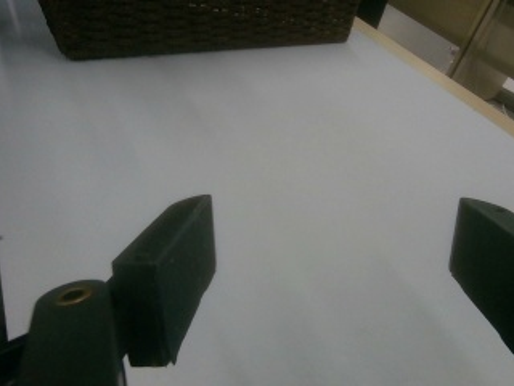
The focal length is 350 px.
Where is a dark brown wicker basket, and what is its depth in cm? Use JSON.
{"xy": [101, 28], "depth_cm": 33.9}
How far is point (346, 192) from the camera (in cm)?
29.1
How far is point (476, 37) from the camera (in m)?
1.583
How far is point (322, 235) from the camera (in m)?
0.253
